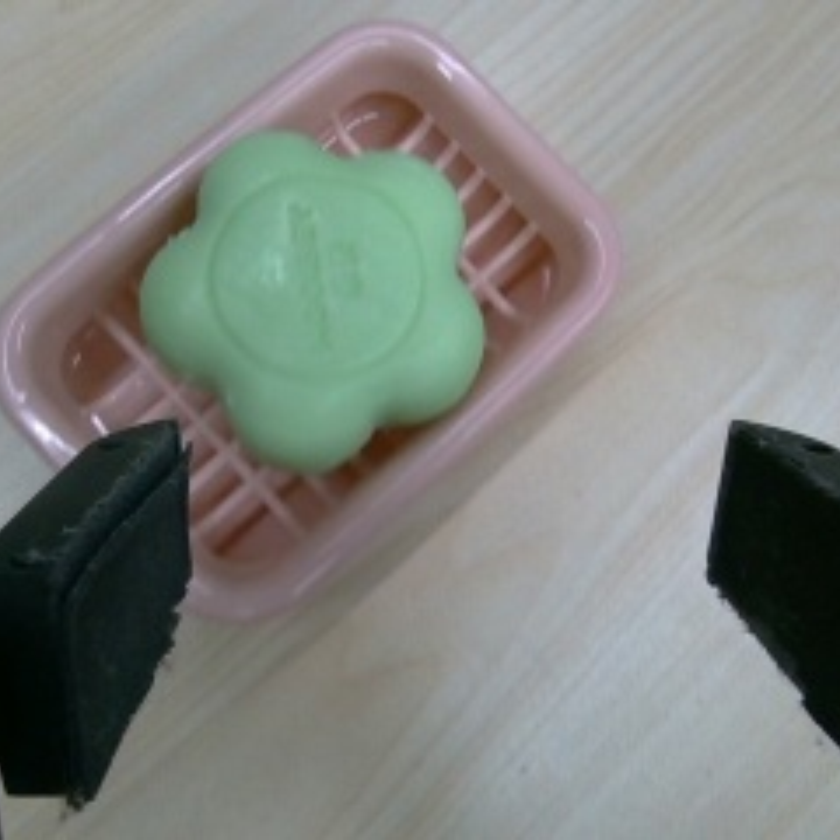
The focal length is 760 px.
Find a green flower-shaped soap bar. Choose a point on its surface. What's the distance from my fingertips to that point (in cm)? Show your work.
Where the fingertips would meet: pixel (450, 470), depth ≈ 11.4 cm
Green flower-shaped soap bar: pixel (309, 309), depth ≈ 13.5 cm
Ahead = object depth - fingertip depth = 13.5 - 11.4 = 2.1 cm
Right of the fingertips ≈ -2.3 cm
Down from the fingertips ≈ -2.7 cm
Total distance = sqrt(ahead^2 + right^2 + down^2) = sqrt(2.1^2 + (-2.3)^2 + (-2.7)^2) = 4.1 cm
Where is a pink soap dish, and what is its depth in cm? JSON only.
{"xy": [383, 92], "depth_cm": 17.6}
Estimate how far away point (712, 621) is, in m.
0.19
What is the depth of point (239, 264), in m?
0.14
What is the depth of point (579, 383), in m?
0.19
